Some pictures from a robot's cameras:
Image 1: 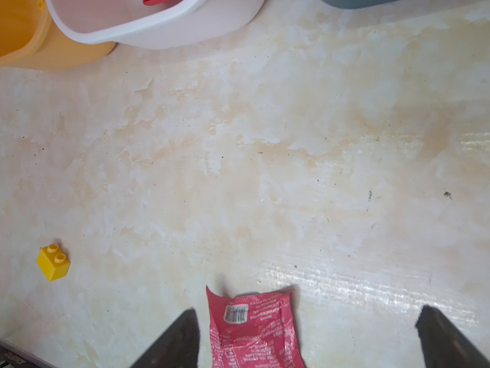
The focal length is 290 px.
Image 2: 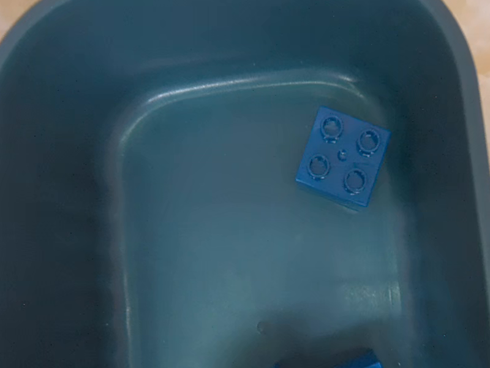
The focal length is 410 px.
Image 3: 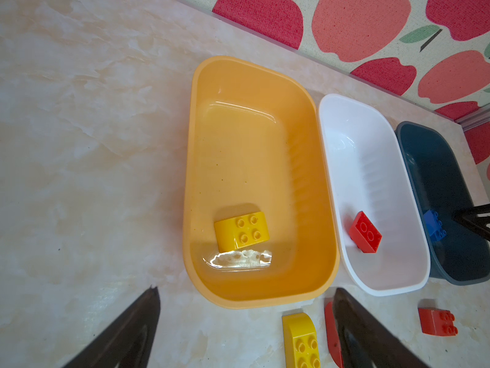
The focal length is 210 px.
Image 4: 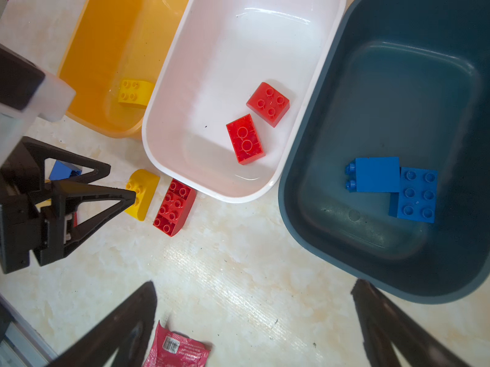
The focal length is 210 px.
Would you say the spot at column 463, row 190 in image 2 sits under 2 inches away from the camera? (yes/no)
no
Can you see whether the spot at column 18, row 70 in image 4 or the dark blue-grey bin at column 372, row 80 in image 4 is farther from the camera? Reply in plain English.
Probably the dark blue-grey bin at column 372, row 80 in image 4.
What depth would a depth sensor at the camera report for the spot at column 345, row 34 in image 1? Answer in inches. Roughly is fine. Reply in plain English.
Depth: 7 inches.
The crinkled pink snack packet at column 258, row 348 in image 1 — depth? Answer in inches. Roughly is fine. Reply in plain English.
9 inches from the camera.
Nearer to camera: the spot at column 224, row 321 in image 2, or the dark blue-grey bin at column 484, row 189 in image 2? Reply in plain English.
The dark blue-grey bin at column 484, row 189 in image 2 sits closer.
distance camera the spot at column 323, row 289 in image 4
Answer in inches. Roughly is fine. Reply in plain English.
About 9 inches.
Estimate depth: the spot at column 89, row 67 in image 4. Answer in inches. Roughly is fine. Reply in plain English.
12 inches, roughly.
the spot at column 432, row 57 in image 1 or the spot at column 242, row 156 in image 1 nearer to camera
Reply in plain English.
The spot at column 432, row 57 in image 1 is in front.
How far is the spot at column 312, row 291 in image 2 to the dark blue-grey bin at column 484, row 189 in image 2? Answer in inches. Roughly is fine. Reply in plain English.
My estimate is 4 inches.
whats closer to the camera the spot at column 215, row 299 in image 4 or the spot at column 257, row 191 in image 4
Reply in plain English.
The spot at column 257, row 191 in image 4, by the look of it.
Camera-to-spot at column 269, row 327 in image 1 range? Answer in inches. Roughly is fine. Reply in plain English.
It's about 9 inches away.
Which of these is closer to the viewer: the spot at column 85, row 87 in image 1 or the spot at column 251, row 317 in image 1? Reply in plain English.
The closer one is the spot at column 251, row 317 in image 1.
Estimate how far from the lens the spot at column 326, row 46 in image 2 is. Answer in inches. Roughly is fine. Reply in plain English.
I'd estimate 7 inches.
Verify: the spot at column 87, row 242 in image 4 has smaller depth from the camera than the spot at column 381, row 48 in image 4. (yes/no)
no
